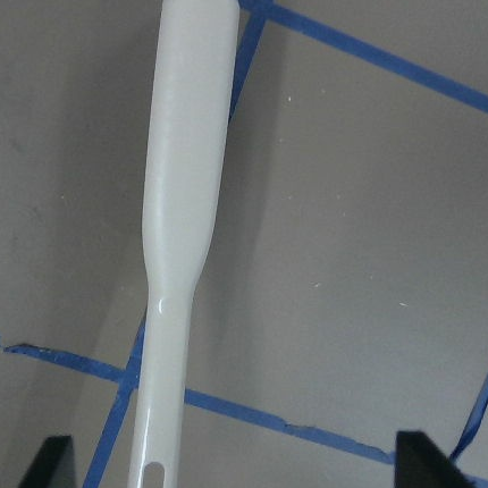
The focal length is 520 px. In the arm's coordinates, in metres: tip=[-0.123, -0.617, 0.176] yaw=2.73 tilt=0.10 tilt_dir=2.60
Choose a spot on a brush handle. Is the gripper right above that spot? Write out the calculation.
Brush handle: pixel (199, 16)
Spot straight below the gripper: (186, 319)
Error right in the picture ~ 0.004 m
Error up in the picture ~ 0.162 m
Picture right, in the arm's axes = (cos(yaw), sin(yaw)) = (cos(2.73), sin(2.73)) = (-0.916, 0.400)
Picture up, in the arm's axes = (-sin(yaw), cos(yaw)) = (-0.400, -0.916)
Move = error right * picture right + error up * picture up = 0.004 * (-0.916, 0.400) + 0.162 * (-0.400, -0.916) = (-0.068, -0.147) m
New position = tip + move = (-0.123, -0.617) + (-0.068, -0.147) = (-0.191, -0.764) m
Length of the move = sqrt((-0.068)**2 + (-0.147)**2) = 0.162 m
Lined up (within 0.02 m)? 0.162 >= 0.02, so no
